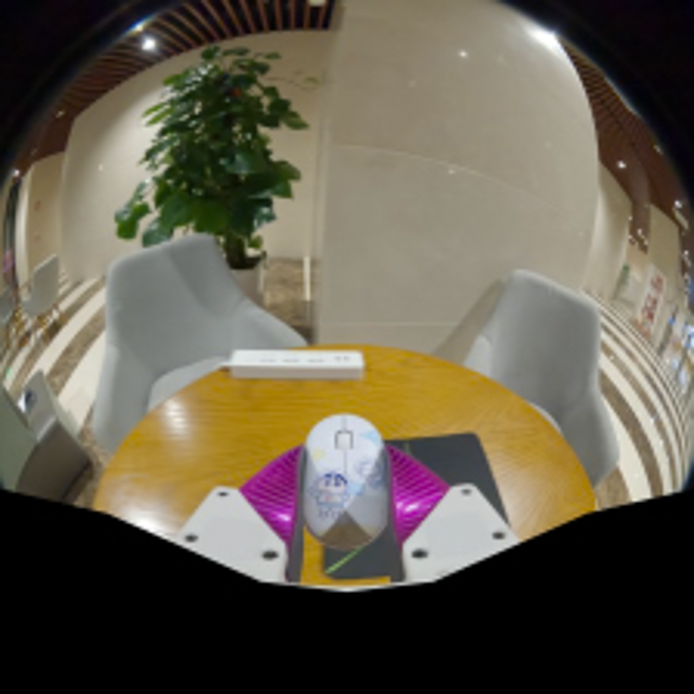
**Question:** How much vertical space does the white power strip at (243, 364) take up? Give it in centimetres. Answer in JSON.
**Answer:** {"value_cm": 3.2}

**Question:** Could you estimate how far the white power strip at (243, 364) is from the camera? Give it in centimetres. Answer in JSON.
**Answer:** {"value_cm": 45.0}

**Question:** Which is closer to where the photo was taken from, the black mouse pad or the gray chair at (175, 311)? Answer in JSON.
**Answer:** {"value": "black mouse pad"}

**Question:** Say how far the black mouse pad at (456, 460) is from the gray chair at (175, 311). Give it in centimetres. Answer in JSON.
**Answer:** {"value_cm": 98.9}

